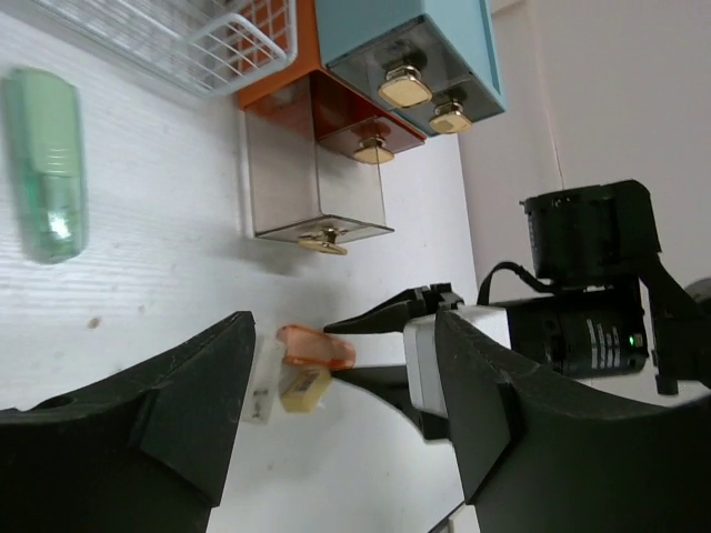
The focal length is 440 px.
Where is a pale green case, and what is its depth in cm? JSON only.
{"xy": [46, 167], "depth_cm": 18.9}
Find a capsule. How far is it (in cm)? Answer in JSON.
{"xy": [318, 347], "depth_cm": 32.2}
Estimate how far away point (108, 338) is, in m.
0.21
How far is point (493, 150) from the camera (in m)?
0.71
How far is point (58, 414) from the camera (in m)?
0.07
